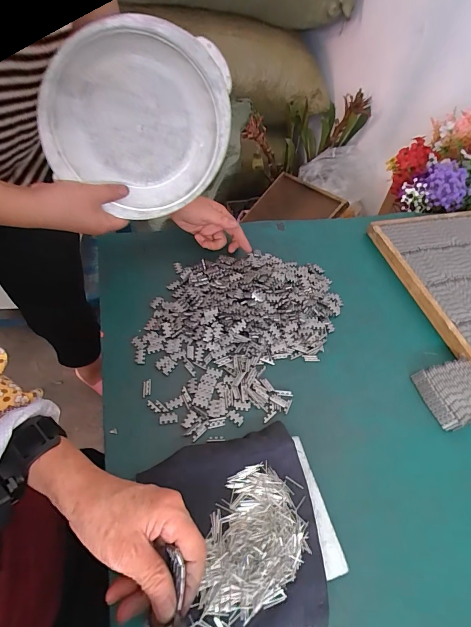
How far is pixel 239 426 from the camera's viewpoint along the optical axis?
419 mm

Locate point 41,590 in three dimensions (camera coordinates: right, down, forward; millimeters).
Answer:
(-198, 284, 342)

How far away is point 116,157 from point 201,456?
1.283 ft

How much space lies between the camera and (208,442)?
0.404 m

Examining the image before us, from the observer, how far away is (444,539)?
14.55 inches

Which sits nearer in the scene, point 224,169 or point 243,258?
point 243,258

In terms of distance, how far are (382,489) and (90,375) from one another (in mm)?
953

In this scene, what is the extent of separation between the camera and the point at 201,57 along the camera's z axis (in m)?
0.372

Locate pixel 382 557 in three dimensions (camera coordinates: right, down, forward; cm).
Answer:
(15.6, 25.9, 35.4)

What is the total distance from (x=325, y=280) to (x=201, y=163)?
0.899 feet

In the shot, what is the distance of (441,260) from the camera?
594 millimetres

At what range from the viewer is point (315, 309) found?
519 mm

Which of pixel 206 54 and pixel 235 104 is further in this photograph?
pixel 235 104

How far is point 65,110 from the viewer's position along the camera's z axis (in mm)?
384

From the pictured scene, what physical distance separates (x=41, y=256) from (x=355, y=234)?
66.0cm

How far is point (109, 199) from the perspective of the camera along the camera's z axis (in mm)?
432

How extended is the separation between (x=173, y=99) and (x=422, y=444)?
0.533m

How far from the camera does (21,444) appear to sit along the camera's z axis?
28.9cm

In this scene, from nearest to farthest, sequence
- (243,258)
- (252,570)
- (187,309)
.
1. (252,570)
2. (187,309)
3. (243,258)

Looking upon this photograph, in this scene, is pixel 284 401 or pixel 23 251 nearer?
pixel 284 401

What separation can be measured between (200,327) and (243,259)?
159 mm

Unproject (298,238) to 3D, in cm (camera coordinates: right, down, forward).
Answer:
(11.9, -14.1, 62.9)

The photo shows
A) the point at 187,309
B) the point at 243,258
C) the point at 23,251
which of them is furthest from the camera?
the point at 23,251
